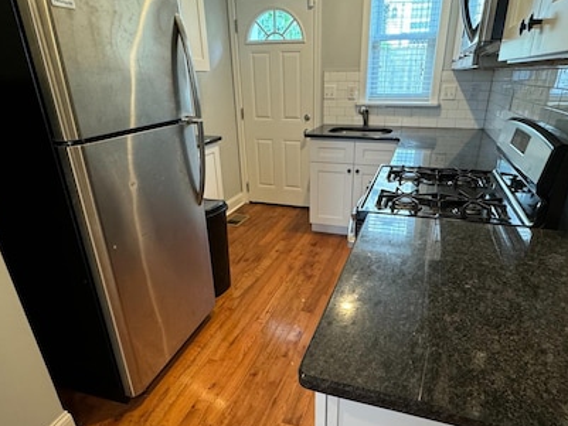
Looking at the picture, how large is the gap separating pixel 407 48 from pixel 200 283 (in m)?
2.70

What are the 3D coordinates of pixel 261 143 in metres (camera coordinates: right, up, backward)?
(-0.23, 0.72, -4.05)

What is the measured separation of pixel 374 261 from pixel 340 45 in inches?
118

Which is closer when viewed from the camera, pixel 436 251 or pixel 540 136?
pixel 436 251

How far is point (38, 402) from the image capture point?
1385 millimetres

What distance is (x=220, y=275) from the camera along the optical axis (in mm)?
2461

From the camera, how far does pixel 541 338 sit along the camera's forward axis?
27.1 inches

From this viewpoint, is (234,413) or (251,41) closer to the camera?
(234,413)

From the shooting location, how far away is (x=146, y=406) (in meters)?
1.66

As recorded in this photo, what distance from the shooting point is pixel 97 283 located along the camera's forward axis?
1.45 meters

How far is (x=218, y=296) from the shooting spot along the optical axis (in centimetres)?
249

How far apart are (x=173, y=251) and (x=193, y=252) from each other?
0.59 feet

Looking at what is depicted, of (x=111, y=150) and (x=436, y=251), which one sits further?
(x=111, y=150)

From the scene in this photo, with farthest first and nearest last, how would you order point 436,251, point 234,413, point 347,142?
point 347,142
point 234,413
point 436,251

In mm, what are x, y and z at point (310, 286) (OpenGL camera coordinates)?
(196, -525, -2582)

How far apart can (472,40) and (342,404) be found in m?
1.69

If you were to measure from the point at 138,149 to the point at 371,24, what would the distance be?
268cm

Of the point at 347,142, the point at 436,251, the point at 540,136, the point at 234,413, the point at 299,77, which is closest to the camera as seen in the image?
the point at 436,251

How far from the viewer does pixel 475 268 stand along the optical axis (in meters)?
0.95

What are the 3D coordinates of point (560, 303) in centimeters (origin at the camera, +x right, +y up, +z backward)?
(62, -20, -79)

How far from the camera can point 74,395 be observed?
1.76m

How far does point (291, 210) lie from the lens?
4.06 meters

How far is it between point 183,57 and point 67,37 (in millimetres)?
590
